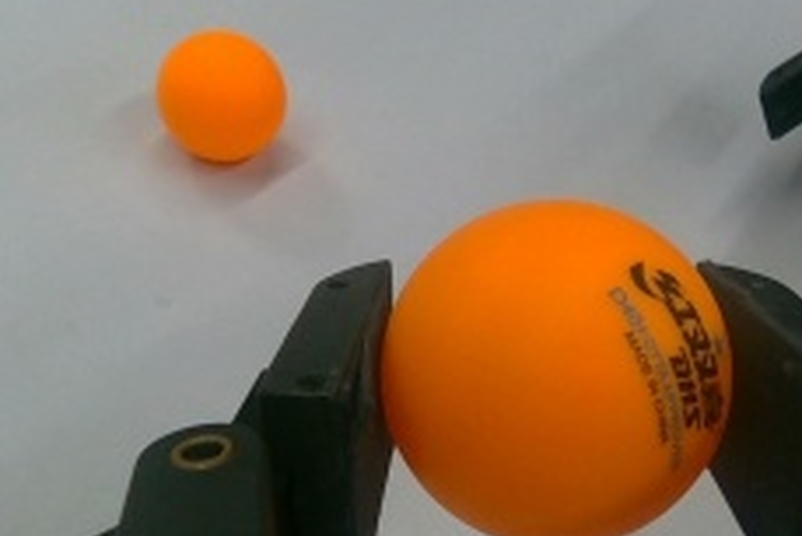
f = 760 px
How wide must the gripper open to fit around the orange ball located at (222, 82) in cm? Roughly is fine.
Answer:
4 cm
